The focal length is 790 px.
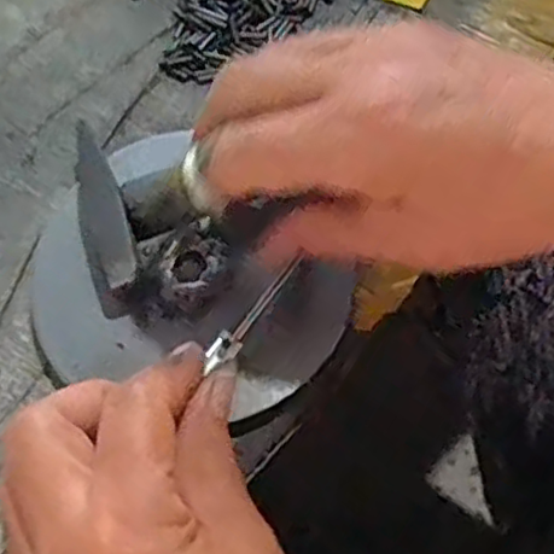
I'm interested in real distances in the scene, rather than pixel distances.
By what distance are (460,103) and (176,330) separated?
0.458ft

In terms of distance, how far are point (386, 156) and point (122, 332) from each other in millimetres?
132

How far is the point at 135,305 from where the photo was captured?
30.8 centimetres

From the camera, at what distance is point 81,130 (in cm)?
32.7

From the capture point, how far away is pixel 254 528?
25.4 centimetres

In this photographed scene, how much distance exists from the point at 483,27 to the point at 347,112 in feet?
0.557

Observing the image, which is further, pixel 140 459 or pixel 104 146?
pixel 104 146

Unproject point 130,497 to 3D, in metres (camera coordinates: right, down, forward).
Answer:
(-0.042, 0.063, 0.227)

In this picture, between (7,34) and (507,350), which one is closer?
(7,34)

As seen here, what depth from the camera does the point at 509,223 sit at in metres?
0.246

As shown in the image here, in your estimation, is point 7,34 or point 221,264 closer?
point 221,264

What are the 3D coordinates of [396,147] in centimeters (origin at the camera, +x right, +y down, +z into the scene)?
(3.5, -3.7, 22.7)

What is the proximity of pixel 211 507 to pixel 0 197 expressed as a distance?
0.175 m

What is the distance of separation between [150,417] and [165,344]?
6.3 centimetres

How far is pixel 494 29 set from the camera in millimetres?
358

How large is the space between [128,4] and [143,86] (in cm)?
5.2

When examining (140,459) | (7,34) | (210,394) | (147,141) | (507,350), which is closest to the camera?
(140,459)

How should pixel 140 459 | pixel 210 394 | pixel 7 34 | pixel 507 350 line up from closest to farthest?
pixel 140 459 → pixel 210 394 → pixel 7 34 → pixel 507 350

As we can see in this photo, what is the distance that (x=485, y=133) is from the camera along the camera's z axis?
0.745 ft

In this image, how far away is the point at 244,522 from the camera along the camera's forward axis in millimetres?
252

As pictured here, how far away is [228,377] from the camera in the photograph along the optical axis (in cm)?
28.0

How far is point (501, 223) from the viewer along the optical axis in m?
0.246

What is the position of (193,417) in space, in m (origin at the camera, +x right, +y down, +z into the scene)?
(-0.028, 0.047, 0.267)
